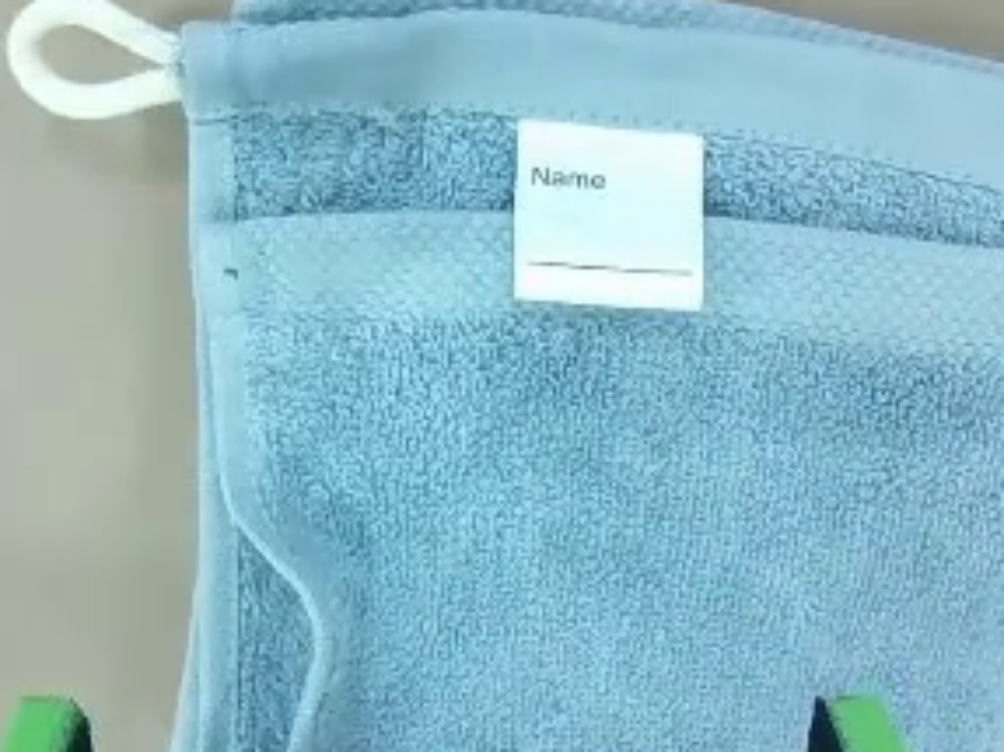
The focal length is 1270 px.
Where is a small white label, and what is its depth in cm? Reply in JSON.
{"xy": [603, 194], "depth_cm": 20.1}
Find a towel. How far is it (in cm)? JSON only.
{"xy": [540, 564], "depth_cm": 22.2}
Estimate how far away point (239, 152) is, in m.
0.201
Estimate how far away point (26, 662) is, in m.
0.263
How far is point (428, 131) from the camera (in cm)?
20.1
